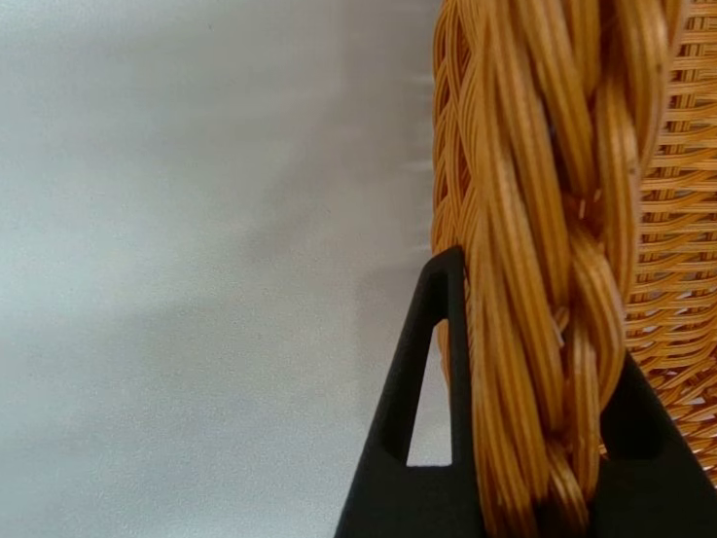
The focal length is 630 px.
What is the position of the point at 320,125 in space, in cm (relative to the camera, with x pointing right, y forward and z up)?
(-0.8, 14.8, 3.3)

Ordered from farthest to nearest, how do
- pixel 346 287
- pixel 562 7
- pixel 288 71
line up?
pixel 346 287
pixel 288 71
pixel 562 7

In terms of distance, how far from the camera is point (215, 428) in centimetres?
16.6

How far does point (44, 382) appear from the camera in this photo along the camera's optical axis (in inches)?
5.80

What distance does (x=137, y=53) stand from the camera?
5.17 inches

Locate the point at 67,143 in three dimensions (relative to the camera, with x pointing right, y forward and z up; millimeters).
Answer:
(-56, 133, 24)

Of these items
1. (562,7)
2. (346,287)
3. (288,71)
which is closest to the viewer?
(562,7)

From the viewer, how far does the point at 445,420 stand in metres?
0.19

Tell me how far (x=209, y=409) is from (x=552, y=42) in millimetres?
129

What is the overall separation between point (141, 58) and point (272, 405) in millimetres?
87

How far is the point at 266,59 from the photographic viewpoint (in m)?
0.14

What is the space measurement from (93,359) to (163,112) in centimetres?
5.7

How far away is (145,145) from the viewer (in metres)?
0.14

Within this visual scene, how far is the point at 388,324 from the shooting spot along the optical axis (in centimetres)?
17.3

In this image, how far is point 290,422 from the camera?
0.567 feet

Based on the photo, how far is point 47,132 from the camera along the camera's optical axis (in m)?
0.13

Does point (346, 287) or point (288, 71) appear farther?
point (346, 287)

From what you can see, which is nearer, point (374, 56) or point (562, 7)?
point (562, 7)

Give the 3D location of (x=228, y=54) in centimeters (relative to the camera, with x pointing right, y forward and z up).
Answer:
(-2.6, 13.7, 4.4)

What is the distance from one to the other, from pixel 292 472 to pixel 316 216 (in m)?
0.07

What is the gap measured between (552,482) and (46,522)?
0.444 feet

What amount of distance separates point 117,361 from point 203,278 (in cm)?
2.7

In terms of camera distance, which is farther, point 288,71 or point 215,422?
point 215,422
